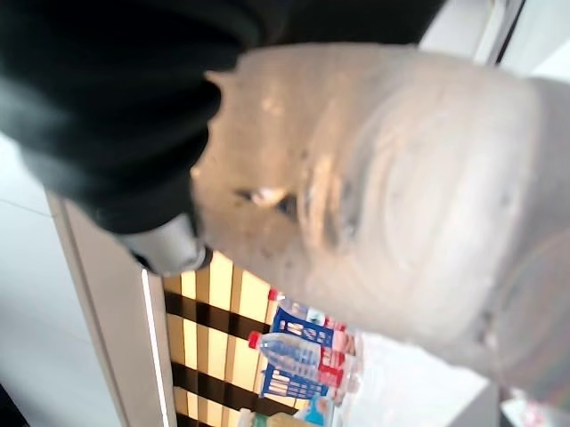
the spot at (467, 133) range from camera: 6.7 centimetres
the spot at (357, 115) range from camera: 6.9 centimetres
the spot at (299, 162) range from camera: 7.0 centimetres
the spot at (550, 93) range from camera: 6.7 centimetres
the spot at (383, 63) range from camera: 7.0 centimetres
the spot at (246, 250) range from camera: 8.5 centimetres
